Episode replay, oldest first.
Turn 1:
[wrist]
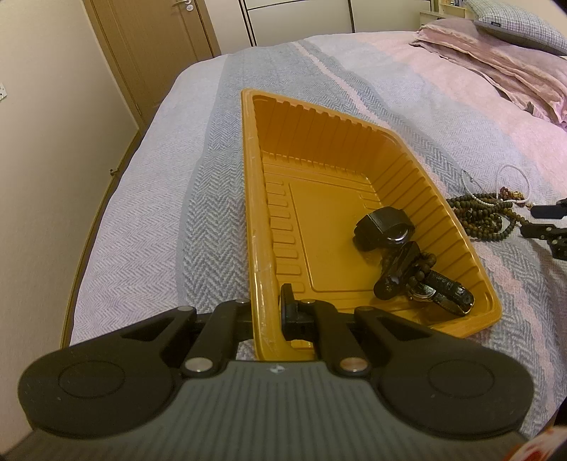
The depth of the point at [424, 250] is 22.6 cm.
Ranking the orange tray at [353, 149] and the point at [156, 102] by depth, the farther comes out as the point at [156, 102].
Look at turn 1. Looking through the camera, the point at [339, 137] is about 29.0 cm away.
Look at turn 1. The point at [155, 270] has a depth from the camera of 25.9 cm.
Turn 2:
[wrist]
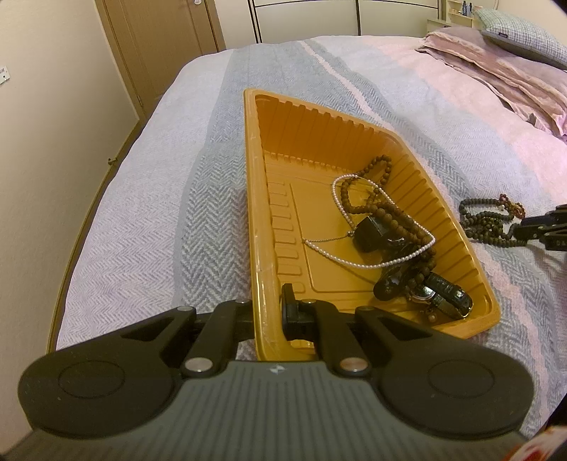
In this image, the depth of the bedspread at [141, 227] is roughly 28.4 cm.
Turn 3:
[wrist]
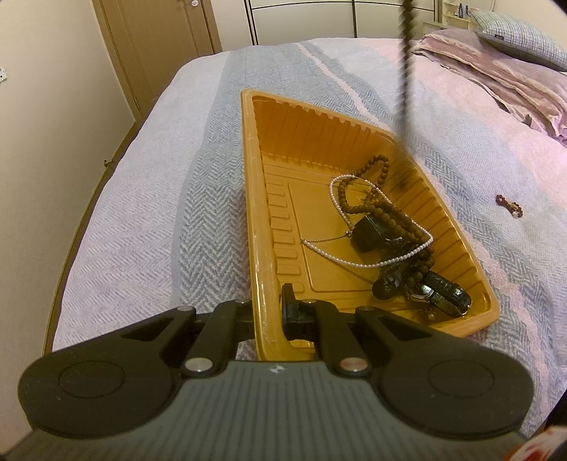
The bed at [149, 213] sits 29.5 cm from the camera.
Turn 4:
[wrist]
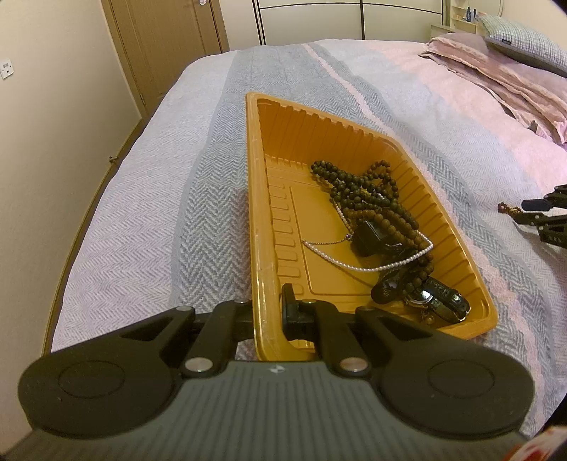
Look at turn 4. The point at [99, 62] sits 132.1 cm from the camera.
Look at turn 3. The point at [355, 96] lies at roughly 51.2 cm from the camera.
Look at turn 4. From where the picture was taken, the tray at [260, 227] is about 13.8 cm away.
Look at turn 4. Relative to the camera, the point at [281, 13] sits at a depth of 161.1 cm.
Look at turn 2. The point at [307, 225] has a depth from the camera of 23.0 cm.
